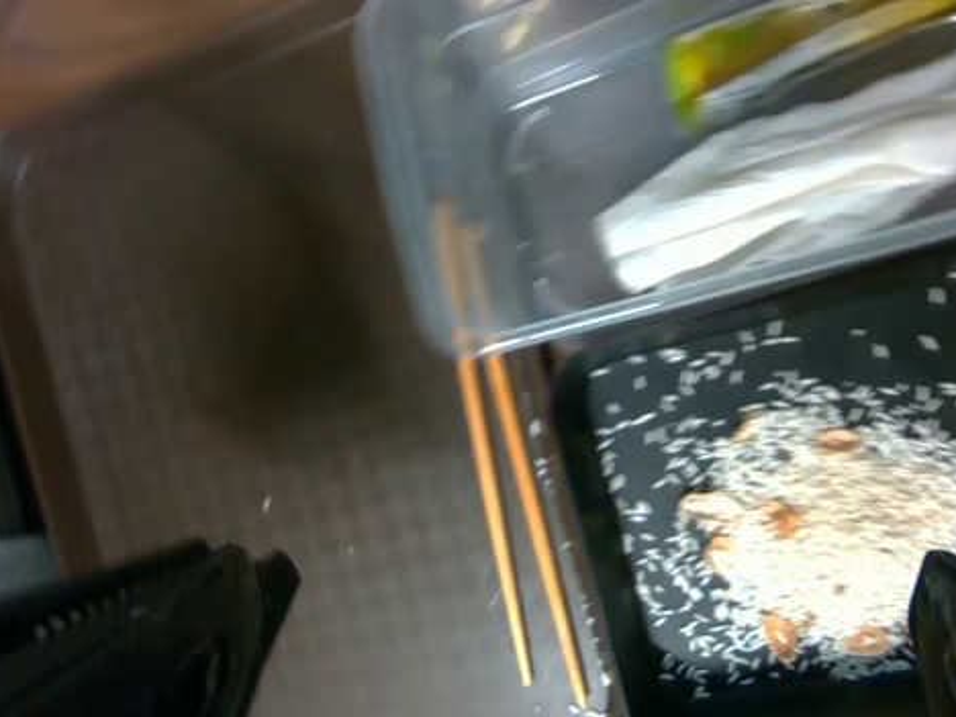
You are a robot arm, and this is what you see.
Question: how much the gripper must go left-right, up-down and front-back for touching the white napkin at pixel (824, 170)?
Answer: right: 9.7 cm; up: 3.2 cm; forward: 20.0 cm

